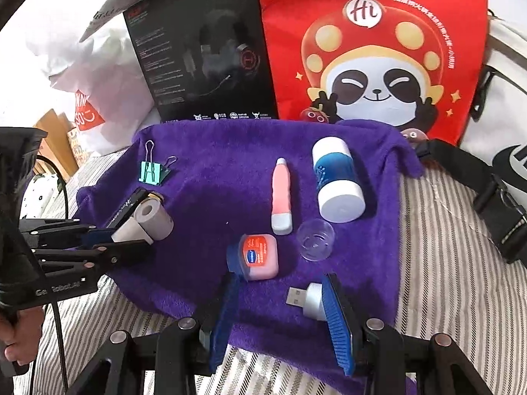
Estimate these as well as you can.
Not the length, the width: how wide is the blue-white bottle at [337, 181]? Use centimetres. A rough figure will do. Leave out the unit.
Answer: 3
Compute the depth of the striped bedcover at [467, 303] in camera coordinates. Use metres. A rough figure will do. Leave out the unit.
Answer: 0.13
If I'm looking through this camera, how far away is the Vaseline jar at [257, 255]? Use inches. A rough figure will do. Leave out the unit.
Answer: 6
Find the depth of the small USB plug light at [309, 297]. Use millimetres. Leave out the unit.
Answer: 136
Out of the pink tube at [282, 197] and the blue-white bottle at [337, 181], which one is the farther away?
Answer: pink tube
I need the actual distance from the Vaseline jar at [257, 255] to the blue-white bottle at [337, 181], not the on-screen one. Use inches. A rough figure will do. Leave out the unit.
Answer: 3
